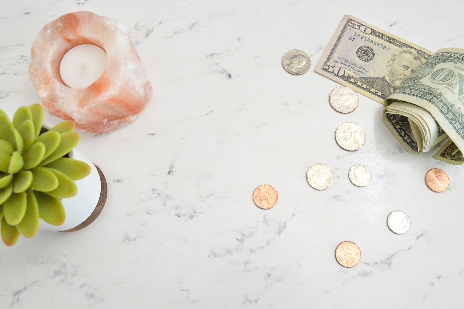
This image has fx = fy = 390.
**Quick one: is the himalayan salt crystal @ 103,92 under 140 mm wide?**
yes

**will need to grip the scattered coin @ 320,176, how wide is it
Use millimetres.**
21 mm

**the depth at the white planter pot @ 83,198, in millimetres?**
258 mm

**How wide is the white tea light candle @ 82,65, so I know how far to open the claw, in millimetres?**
38 mm

